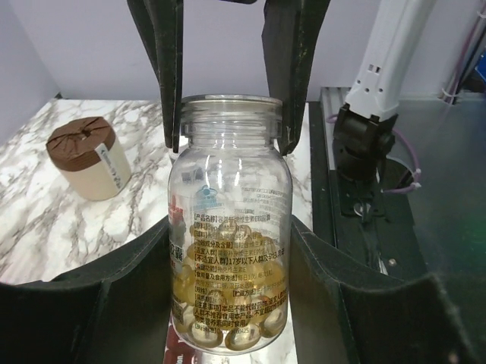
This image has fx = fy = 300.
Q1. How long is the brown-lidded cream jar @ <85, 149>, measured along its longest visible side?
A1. About 15.1 cm

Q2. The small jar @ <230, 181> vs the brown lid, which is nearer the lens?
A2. The small jar

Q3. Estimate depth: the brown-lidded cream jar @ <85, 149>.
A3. About 47.7 cm

